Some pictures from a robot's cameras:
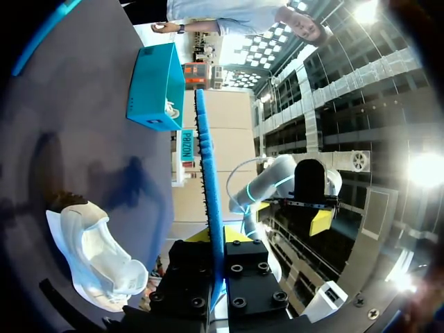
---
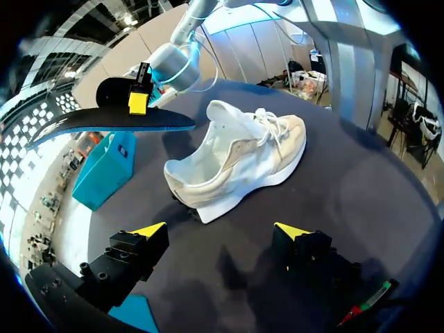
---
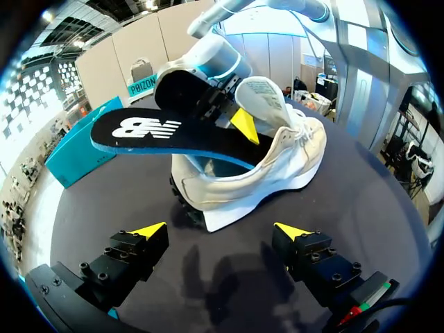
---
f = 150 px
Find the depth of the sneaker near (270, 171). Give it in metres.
0.16
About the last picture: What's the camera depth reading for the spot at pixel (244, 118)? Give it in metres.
0.16
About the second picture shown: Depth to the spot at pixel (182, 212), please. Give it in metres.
0.30
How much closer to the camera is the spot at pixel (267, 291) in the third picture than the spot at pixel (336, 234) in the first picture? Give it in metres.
3.17
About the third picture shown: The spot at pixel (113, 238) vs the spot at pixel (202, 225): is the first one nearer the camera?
yes
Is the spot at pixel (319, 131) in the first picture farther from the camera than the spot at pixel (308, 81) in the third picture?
yes
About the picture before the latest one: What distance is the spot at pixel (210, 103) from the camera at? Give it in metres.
0.19
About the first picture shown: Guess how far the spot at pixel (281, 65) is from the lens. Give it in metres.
5.51
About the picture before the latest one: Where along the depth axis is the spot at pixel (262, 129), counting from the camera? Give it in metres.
0.21
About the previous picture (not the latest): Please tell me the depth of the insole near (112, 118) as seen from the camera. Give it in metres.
0.12
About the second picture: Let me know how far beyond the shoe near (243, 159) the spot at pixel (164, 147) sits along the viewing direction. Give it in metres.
0.31
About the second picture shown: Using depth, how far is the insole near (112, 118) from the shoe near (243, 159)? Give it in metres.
0.18
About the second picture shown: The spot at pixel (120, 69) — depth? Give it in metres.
1.46
